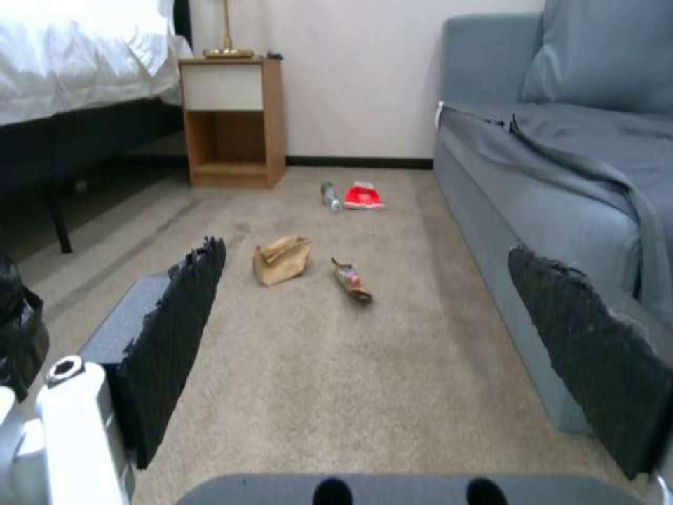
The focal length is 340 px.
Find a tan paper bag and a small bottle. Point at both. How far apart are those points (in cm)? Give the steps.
Tan paper bag: at (279, 261), depth: about 96.2 cm
Small bottle: at (330, 198), depth: about 139.5 cm
Difference across the image: about 23.1 cm
Depth difference = 139.5 - 96.2 = 43.3 cm
Distance = sqrt(difference across the image^2 + depth difference^2) = sqrt(23.1^2 + 43.3^2) = 49.1 cm
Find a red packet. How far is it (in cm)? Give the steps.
Pixel: (361, 195)
Edges: (345, 195), (378, 195)
Size in pixels = 378 - 345 = 33 px
Real size: about 14.2 cm
Distance from the camera = focal length * real size / size in pixels = 340 * 14.2 / 33 = 146.3 cm
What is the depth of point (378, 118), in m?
1.858
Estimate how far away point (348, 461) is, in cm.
51.9
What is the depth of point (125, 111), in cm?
128.4
